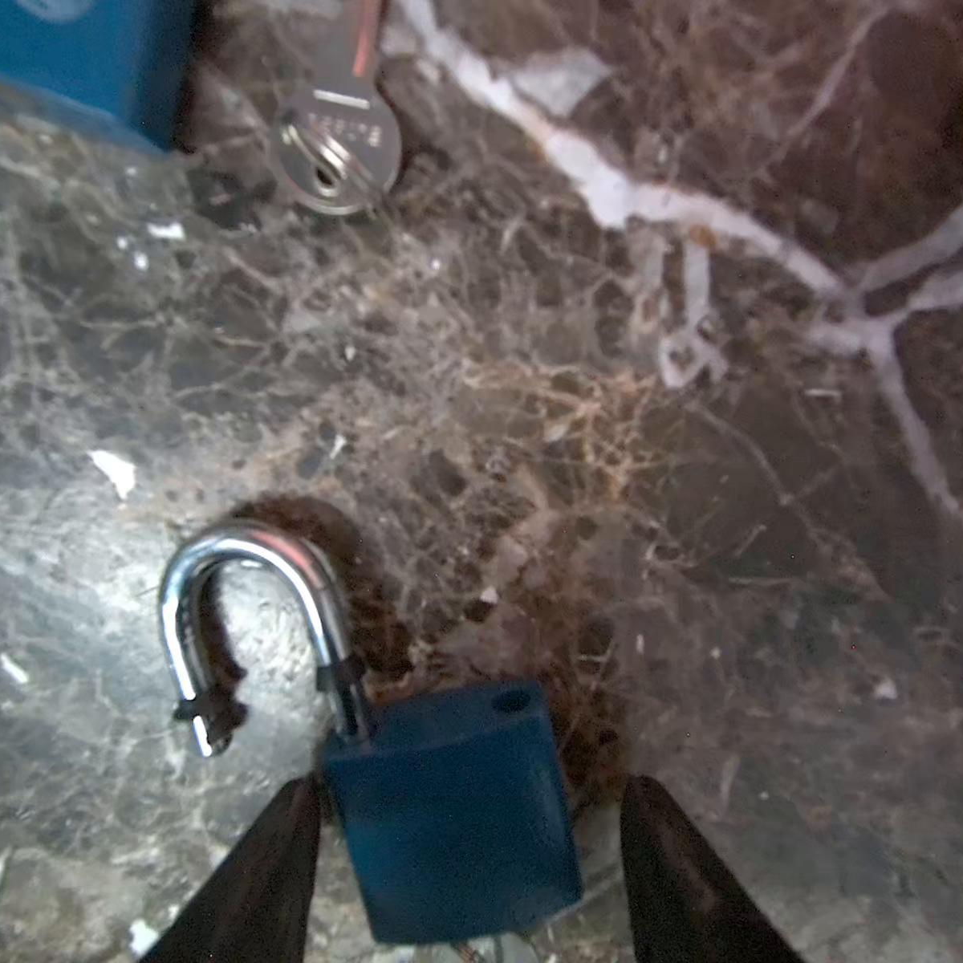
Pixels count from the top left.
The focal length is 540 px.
With 12 o'clock as straight ahead, which is closer to the direction of the key at pixel (335, 138) for a viewer in front of the camera looking back at it: 9 o'clock or 3 o'clock? Return JSON. Answer: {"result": "3 o'clock"}
Suppose a toy car drives from the key at pixel (335, 138) straight to the photo's left side. Does it have to cross the middle of the photo? Return JSON. Answer: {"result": "no"}
If the robot must leave behind whichever item appears nearer the bottom of the photo, which of the lock at pixel (442, 777) or the key at pixel (335, 138) does it take? Return JSON. Answer: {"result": "the key"}
